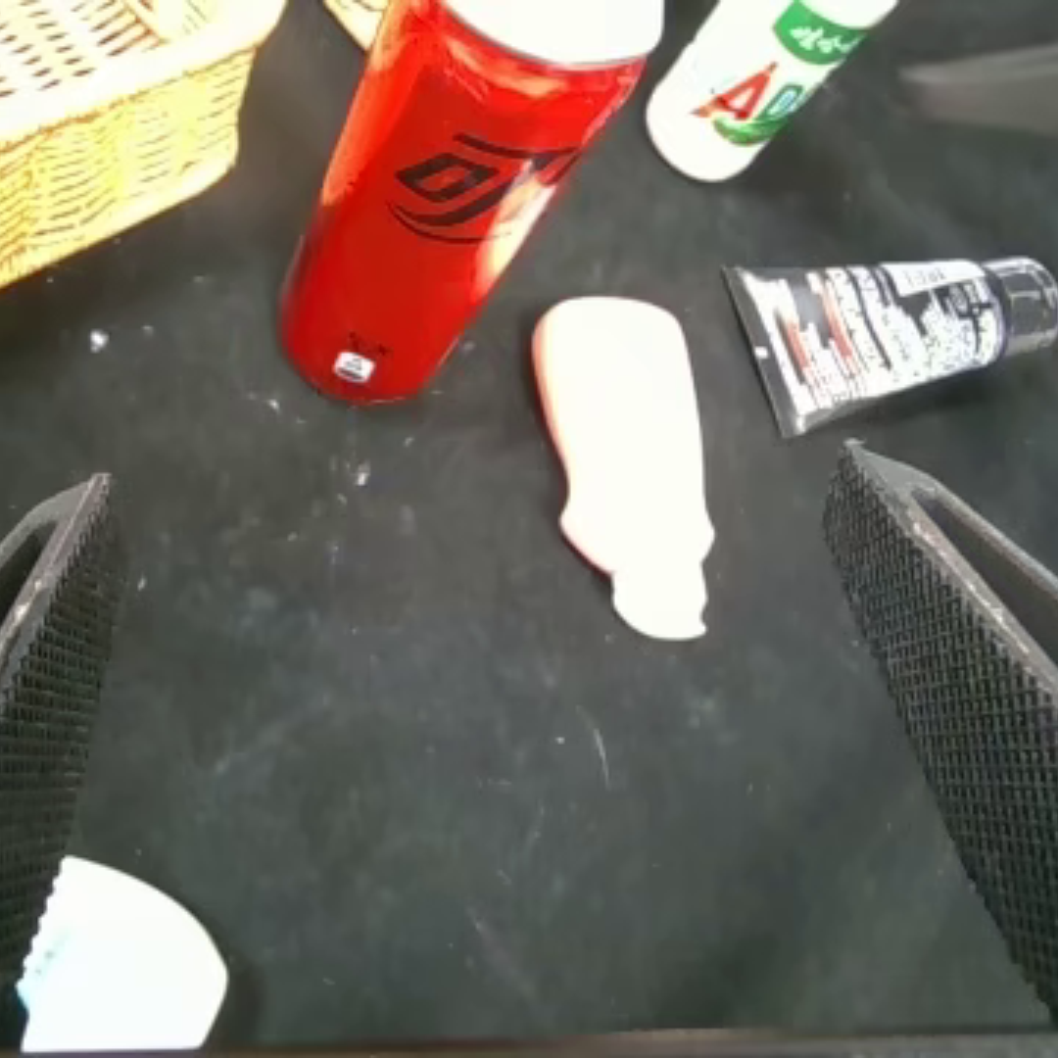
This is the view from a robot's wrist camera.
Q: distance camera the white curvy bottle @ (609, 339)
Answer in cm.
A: Around 31.9cm.
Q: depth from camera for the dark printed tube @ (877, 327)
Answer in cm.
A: Around 37.4cm.
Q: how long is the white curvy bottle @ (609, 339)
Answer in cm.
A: Around 11.6cm.
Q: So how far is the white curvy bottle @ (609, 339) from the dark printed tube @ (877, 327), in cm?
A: Around 13.1cm.
